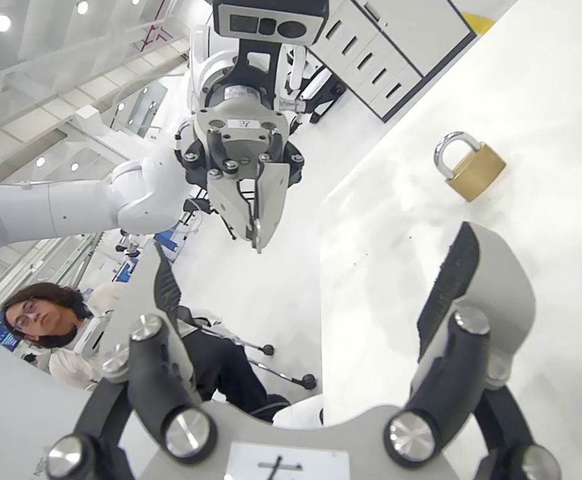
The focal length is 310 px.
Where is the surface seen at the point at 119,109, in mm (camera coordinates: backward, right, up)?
(-5147, -3003, 2305)

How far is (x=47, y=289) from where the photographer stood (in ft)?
4.320

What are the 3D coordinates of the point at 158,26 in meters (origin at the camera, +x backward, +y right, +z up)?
(-5.170, -2.384, 3.863)

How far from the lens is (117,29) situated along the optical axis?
4.736 meters

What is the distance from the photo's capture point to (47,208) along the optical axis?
417 millimetres

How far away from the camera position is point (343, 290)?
0.360m

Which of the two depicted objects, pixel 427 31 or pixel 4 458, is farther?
pixel 427 31

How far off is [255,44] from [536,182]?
23.0 centimetres

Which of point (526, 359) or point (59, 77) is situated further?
point (59, 77)

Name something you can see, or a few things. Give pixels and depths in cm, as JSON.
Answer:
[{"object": "white table", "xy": [578, 99], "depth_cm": 21.5}, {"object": "grey cabinet", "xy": [388, 36], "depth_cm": 181.7}, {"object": "brass padlock", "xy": [470, 165], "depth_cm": 24.8}]

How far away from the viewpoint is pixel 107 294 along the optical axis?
4.722 feet

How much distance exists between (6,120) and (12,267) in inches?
88.15

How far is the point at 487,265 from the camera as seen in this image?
7.7cm

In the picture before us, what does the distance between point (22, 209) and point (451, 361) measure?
1.777 feet

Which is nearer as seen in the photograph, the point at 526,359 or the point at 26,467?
the point at 526,359

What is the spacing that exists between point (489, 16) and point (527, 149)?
2.240 m

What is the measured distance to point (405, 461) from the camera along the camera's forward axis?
5.2cm

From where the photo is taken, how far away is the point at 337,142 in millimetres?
2764
